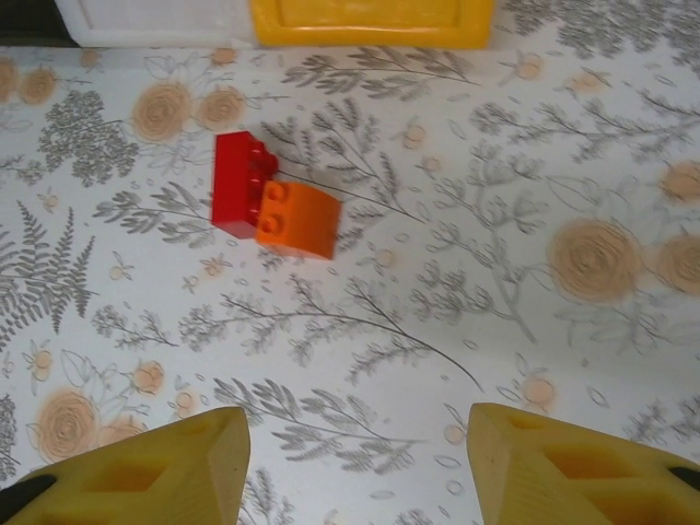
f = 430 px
how far between the table @ (493, 362) and the point at (458, 218) Answer: 7.2 centimetres
How far away does the table @ (493, 362) sit from the point where this was shot? Answer: 19.8 centimetres
Please report the distance between the lens and the point at (535, 475). Answer: 6.2 centimetres
So how far away from us is the point at (458, 218) in this picture? Answer: 21.4 centimetres
Estimate the distance that separates the point at (28, 88) and the point at (269, 34). Answer: 20.0 centimetres
